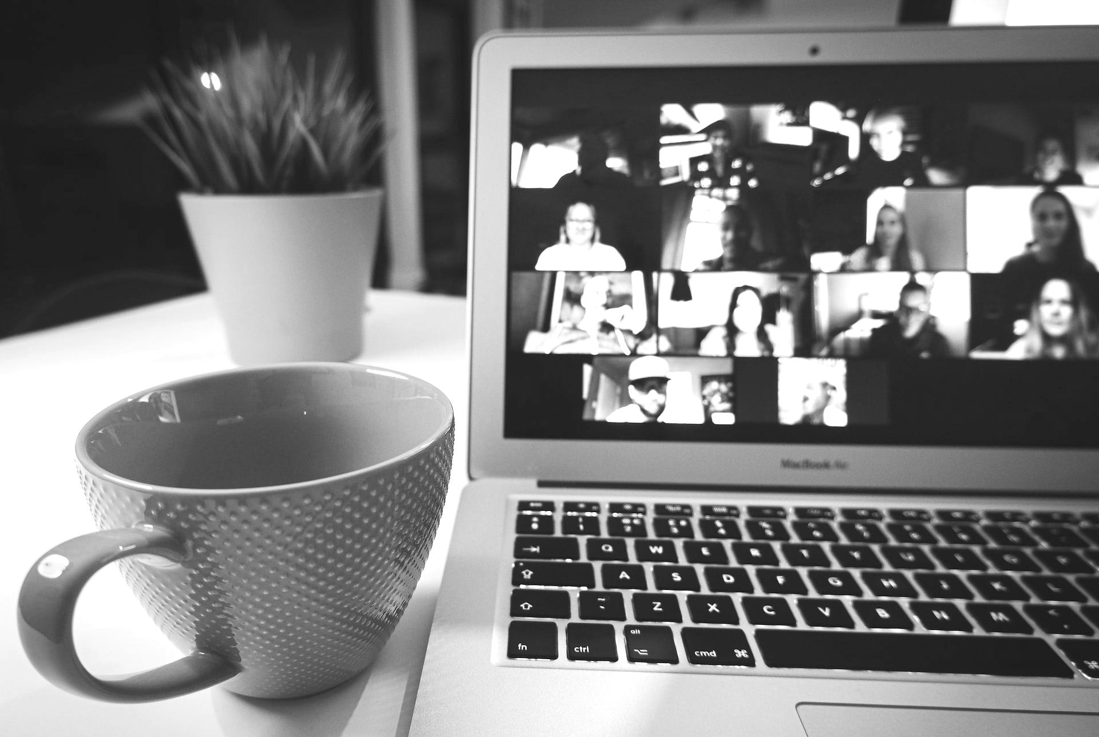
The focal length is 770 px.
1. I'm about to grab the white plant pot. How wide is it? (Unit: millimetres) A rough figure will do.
118mm
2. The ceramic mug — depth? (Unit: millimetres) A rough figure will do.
195mm
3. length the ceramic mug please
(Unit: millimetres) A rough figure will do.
131mm
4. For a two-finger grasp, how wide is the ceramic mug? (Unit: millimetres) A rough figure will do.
93mm
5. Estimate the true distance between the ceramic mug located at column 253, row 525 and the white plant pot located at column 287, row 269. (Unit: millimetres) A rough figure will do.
292mm
